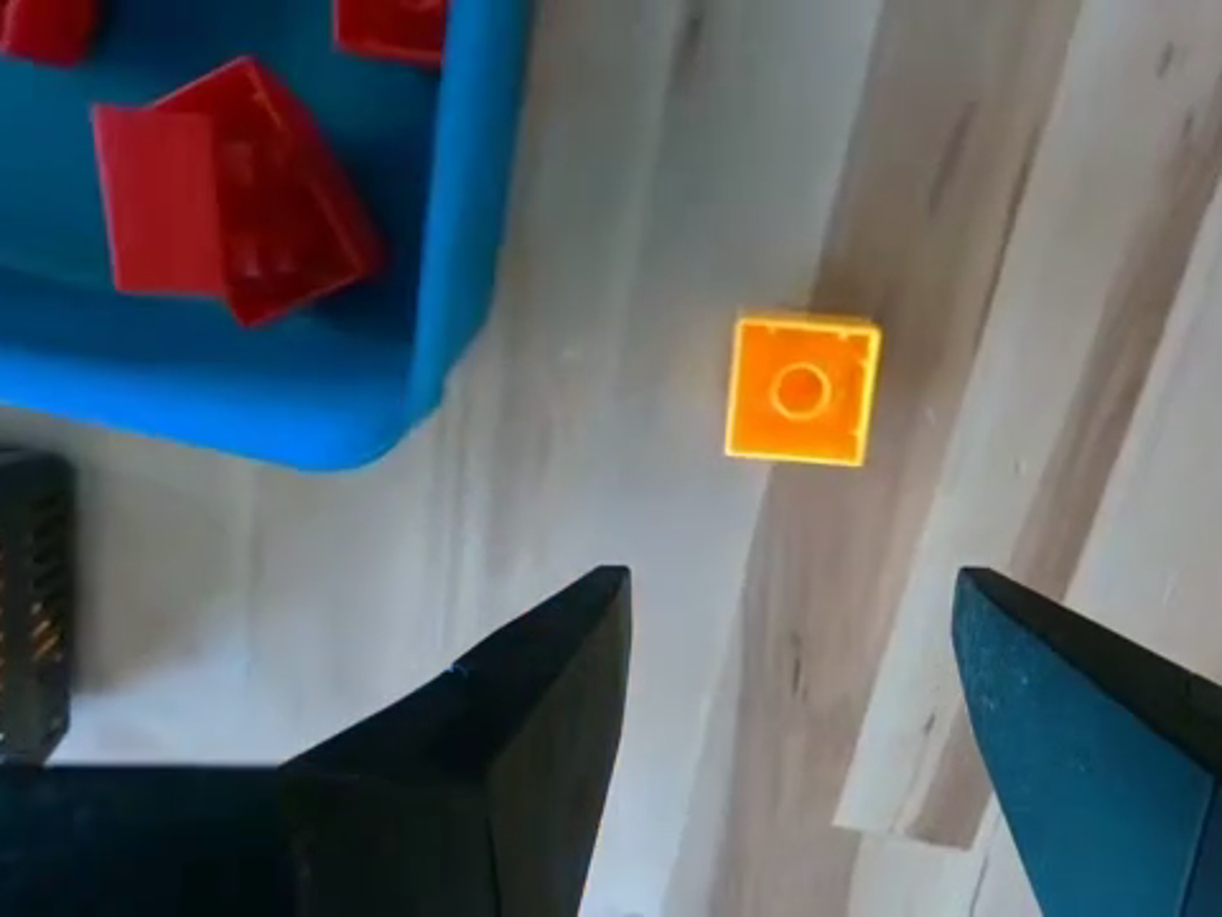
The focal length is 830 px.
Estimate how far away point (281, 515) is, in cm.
22.5
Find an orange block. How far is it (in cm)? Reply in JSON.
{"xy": [800, 390], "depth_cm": 19.2}
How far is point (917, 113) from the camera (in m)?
0.194
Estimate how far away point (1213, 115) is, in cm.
19.3
